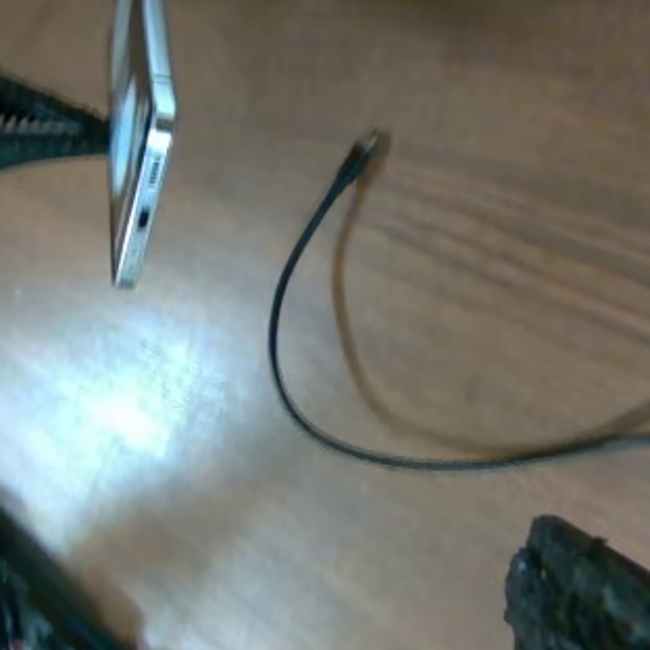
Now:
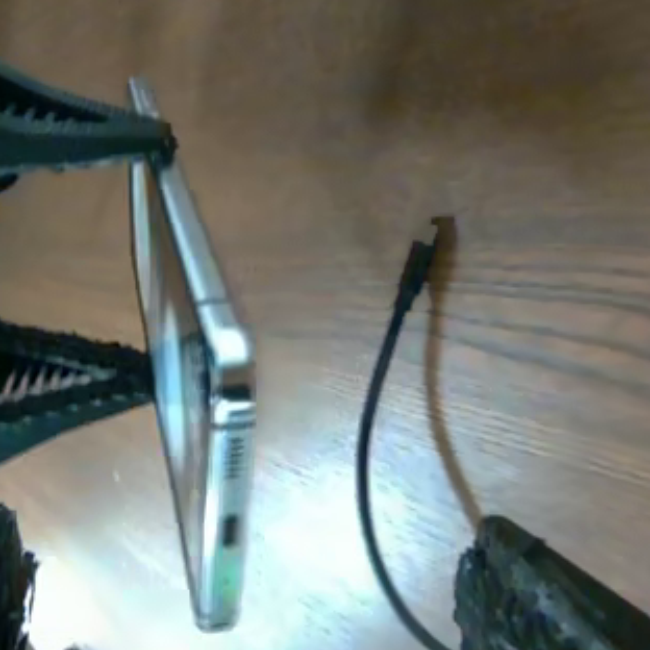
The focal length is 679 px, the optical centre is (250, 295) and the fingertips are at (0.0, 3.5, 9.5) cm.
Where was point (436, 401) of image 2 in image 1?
[341, 263]
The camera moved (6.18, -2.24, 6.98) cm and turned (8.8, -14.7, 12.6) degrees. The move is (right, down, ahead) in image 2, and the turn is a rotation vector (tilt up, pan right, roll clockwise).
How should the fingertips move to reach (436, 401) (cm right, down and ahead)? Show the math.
Match in image 1: (341, 263)
Lens distortion: small
Corrected for the turn = (341, 263) rotated by (-8.8, 14.7, -12.6) degrees = (530, 328)
Parallax in x = 530 - 436 = 94 px
Pixels from centre = 530 - 250 = 280 px
Depth = (focal length × move right - pixels from centre × move ahead) / parallax = (679 × 6.18 - 280 × 6.98) / 94 = (4196.22 - 1954.4) / 94 = 2241.82 / 94 = 23.8 cm
Right of the camera = (x - centre x) × depth / focal length = (436 - 250) × 23.8 / 679 = 6.5 cm
Down from the camera = (y - centre y) × depth / focal length = (401 - 295) × 23.8 / 679 = 3.7 cm
Offset = (right, down, depth) - fingertips = (6.5, 3.7, 23.8) - (0.0, 3.5, 9.5) = (6.5, 0.2, 14.3) cm
Between the fingers? no
